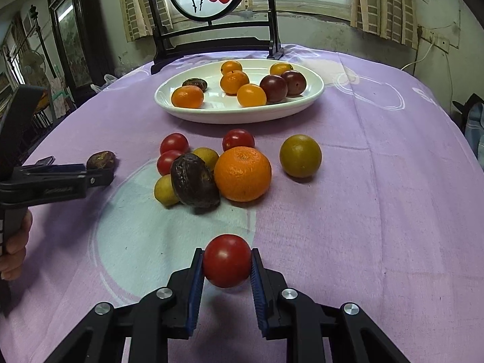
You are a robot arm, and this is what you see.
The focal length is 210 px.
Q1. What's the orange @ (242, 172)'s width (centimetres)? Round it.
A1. 4

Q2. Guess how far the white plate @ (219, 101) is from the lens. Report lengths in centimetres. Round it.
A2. 28

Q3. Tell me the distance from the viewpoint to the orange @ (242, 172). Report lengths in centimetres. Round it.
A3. 15

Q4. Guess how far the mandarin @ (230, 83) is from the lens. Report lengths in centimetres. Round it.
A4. 27

